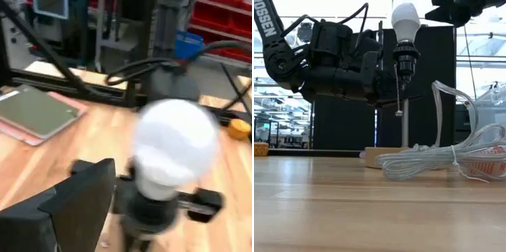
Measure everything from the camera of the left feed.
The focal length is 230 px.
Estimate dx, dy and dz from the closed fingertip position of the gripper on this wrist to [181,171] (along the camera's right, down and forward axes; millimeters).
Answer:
(3, 8, 24)

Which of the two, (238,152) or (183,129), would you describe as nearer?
(183,129)

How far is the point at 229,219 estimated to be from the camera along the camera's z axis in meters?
0.407

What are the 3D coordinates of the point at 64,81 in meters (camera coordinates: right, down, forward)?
(-0.174, -0.130, 0.699)

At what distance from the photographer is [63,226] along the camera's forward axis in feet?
0.217

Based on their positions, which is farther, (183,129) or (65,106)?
(65,106)

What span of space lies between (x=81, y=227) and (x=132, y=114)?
0.580 metres

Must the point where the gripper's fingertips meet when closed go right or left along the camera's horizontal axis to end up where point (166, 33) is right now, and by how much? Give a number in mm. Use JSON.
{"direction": "right", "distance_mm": 39}

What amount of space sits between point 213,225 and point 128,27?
2.816m

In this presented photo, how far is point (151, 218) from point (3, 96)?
0.534m

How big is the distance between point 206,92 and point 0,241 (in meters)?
2.681

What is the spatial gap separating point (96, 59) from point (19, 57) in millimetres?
754

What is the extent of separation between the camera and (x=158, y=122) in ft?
0.450

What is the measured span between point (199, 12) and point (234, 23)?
49.6 cm

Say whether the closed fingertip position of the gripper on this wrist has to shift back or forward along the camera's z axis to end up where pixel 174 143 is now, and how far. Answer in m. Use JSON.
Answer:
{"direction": "forward", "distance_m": 0.025}

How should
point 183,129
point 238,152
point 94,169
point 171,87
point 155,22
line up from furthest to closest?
point 238,152
point 155,22
point 171,87
point 183,129
point 94,169

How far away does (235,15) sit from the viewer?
2730 millimetres

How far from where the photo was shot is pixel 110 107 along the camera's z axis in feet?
2.172

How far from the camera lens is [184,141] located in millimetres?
127

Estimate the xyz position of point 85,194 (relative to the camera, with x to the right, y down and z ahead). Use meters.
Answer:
(-0.013, 0.022, 0.077)

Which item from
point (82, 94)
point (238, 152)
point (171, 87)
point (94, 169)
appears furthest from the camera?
point (82, 94)

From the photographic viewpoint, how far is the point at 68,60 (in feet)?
8.089

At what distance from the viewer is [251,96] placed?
824 mm

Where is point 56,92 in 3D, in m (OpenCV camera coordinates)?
(-0.189, -0.095, 0.676)

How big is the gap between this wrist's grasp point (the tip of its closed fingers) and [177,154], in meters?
0.025

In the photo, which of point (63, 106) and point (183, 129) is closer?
point (183, 129)

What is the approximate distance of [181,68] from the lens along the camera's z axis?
0.269 meters
